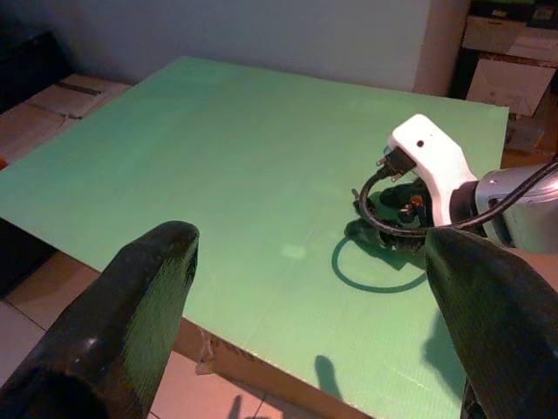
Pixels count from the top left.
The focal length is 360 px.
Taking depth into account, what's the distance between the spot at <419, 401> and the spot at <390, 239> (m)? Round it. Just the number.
0.13

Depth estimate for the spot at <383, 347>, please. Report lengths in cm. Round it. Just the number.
30

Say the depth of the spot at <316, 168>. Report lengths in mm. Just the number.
447

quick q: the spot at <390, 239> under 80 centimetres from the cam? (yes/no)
Yes.

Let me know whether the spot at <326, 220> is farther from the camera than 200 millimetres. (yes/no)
Yes.

